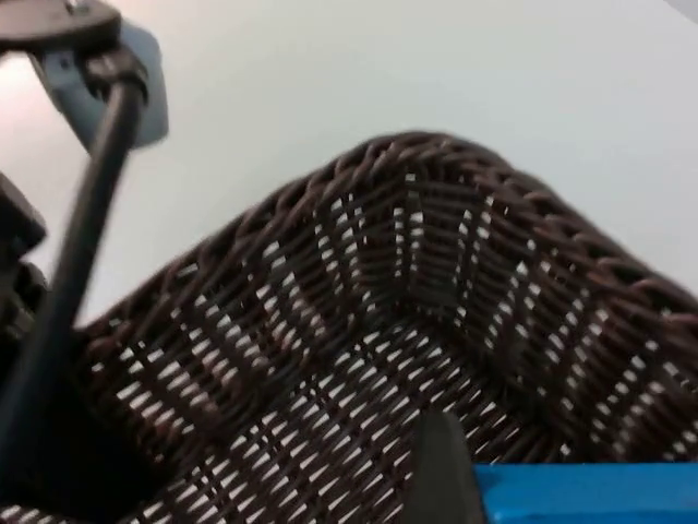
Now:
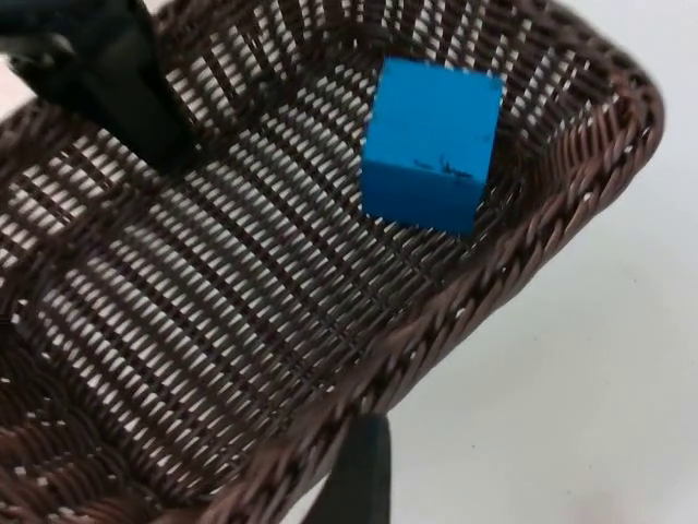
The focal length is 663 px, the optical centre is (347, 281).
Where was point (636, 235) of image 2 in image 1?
out of view
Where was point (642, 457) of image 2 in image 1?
out of view
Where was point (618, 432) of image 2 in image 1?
out of view
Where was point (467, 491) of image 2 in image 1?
out of view
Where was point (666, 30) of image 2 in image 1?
out of view
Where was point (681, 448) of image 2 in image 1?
out of view
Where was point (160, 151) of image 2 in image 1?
moved
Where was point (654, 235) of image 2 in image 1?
out of view
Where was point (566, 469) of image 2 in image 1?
out of view
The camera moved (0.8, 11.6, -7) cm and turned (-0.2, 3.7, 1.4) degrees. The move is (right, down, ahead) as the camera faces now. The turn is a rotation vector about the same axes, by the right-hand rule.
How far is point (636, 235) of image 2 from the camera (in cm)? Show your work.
Match in image 1: out of view, so can't triangulate
Estimated depth ≈ 45.8 cm
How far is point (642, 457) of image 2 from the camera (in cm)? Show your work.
Match in image 1: out of view, so can't triangulate
Estimated depth ≈ 39.5 cm
